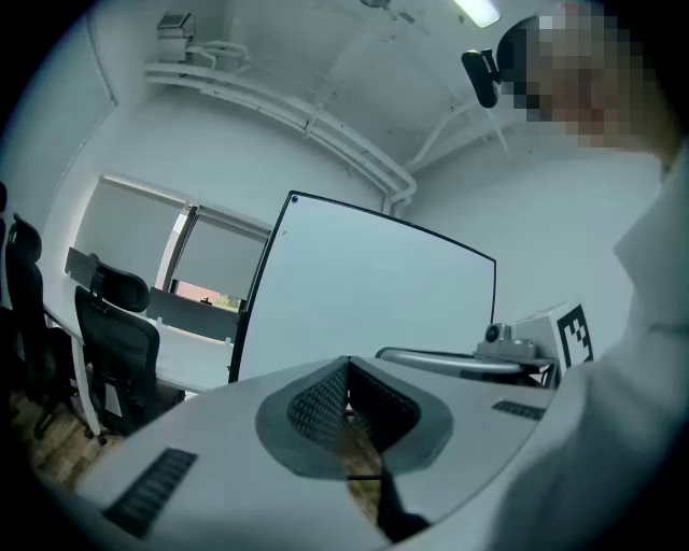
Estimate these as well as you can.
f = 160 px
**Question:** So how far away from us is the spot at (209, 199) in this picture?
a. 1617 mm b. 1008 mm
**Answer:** b

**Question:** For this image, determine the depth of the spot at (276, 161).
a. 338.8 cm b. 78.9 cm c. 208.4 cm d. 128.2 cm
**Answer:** d

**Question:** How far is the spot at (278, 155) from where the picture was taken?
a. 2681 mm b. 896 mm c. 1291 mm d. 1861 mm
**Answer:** c

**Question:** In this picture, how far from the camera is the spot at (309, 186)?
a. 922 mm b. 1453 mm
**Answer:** b

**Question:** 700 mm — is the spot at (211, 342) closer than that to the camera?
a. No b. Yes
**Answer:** a

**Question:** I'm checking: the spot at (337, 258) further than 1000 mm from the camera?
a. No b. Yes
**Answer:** a

